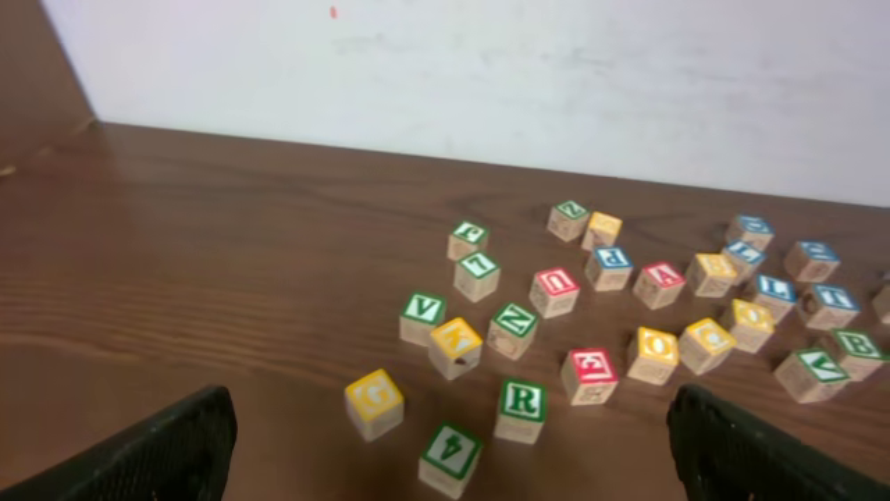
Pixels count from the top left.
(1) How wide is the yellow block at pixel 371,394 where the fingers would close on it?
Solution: 30 millimetres.
